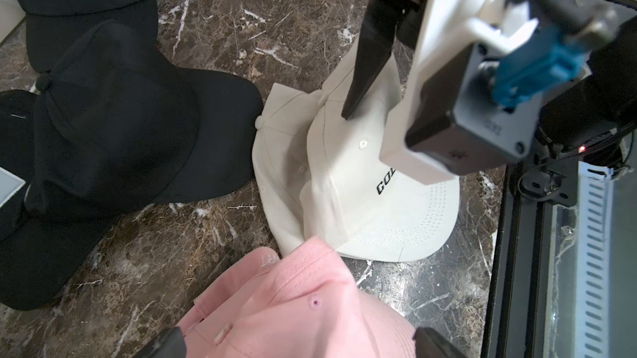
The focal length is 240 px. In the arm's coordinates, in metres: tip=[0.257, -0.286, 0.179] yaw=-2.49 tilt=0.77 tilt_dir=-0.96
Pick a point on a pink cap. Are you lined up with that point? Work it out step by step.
Pink cap: at (276, 286)
Where the gripper would land if lowered vertically: (294, 322)
Error right in the picture ≈ -0.011 m
Error up in the picture ≈ 0.017 m
Picture right, in the arm's axes = (cos(yaw), sin(yaw)) = (cos(-2.49), sin(-2.49)) = (-0.795, -0.606)
Picture up, in the arm's axes = (-sin(yaw), cos(yaw)) = (0.606, -0.795)
Move = error right × picture right + error up × picture up = -0.011 × (-0.795, -0.606) + 0.017 × (0.606, -0.795) = (0.019, -0.007) m
Goal = tip + move = (0.257, -0.286) + (0.019, -0.007) = (0.276, -0.293) m
Length of the move = √(0.019² + (-0.007)²) = 0.02025 m
Lined up (within 0.02 m)? 0.02025 ≥ 0.02, so no
